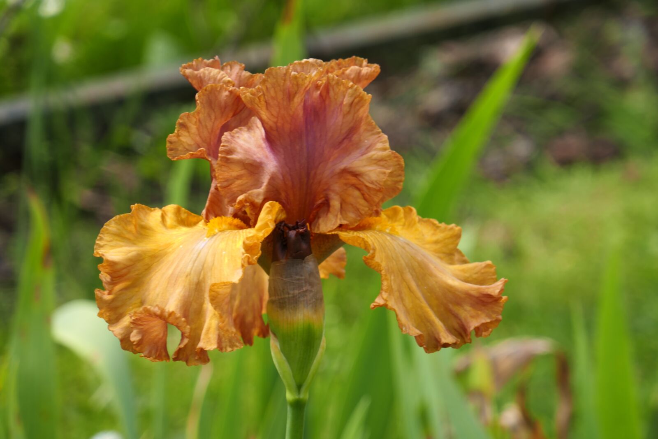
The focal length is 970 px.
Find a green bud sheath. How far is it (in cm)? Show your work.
Pixel: (296, 313)
Opposite edges: (293, 259), (301, 386)
Span in pixels = sqrt((301 - 293)^2 + (386 - 259)^2) = 127 px
Real span ≈ 3.8 cm
Distance from the camera = focal length * real span / span in pixels = 970 * 3.8 / 127 = 29.0 cm
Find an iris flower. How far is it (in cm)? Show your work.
Pixel: (268, 185)
Opposite edges: (100, 231), (459, 228)
Span in pixels = sqrt((459 - 100)^2 + (231 - 228)^2) = 359 px
Real span ≈ 11.0 cm
Distance from the camera = focal length * real span / span in pixels = 970 * 11.0 / 359 = 29.7 cm
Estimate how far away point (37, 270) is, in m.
0.40
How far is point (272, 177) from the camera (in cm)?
29.8
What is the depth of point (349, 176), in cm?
30.1
